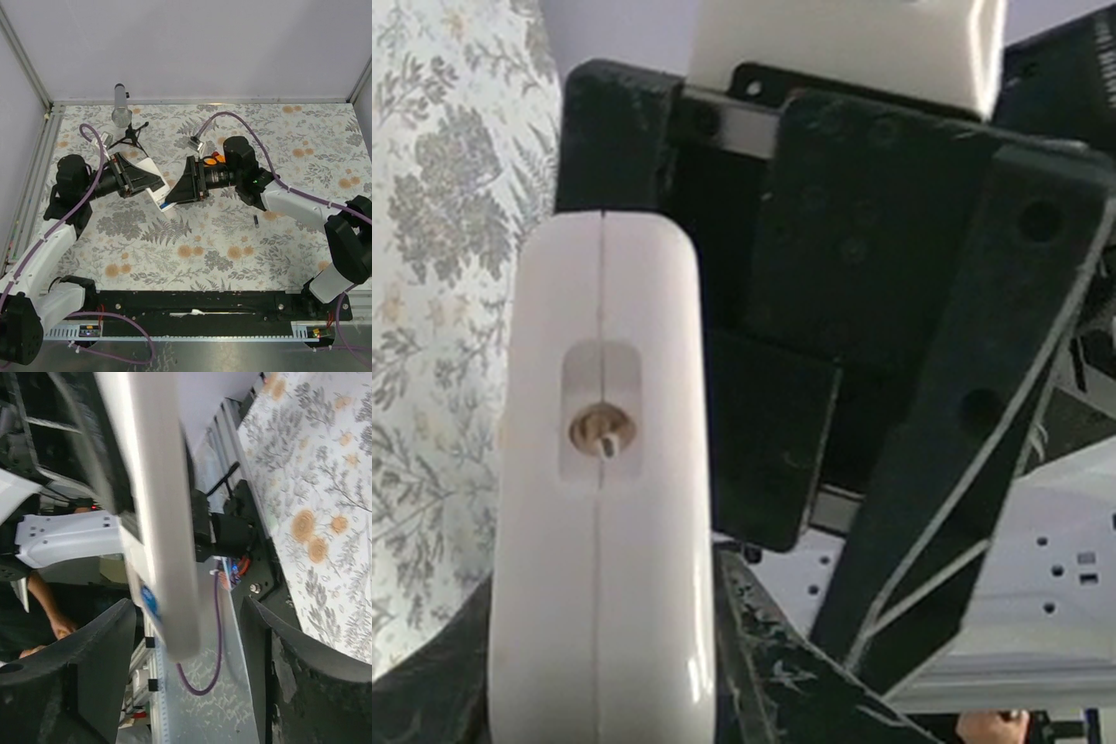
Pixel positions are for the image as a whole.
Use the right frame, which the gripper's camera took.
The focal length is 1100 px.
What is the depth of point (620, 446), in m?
0.086
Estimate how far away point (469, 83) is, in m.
0.677
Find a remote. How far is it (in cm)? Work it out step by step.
Pixel: (602, 551)
Endpoints: (495, 594), (712, 594)
Apparent size = 712 - 495 = 217 px
Real size ≈ 1.6 cm
Depth = focal length * real size / apparent size = 1100 * 1.6 / 217 = 8.1 cm
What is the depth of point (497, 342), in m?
0.671
